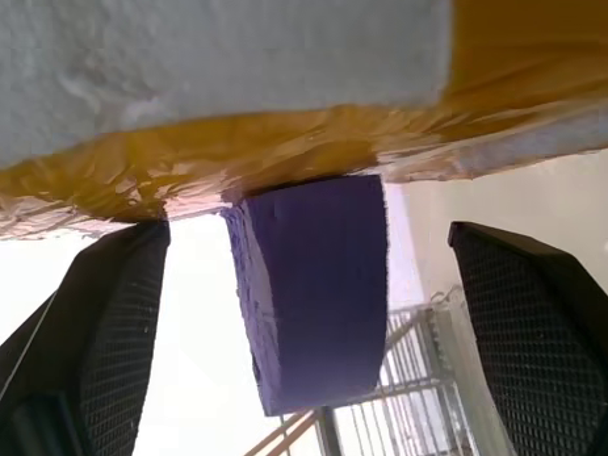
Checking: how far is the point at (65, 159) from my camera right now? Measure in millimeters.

About 62 mm.

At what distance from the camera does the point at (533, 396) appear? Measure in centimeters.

About 8.0 cm.

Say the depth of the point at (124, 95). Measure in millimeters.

About 60 mm.

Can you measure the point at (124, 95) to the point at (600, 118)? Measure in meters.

About 0.074 m.

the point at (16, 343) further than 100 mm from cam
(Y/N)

N.

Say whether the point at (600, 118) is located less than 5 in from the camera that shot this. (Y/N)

Y.

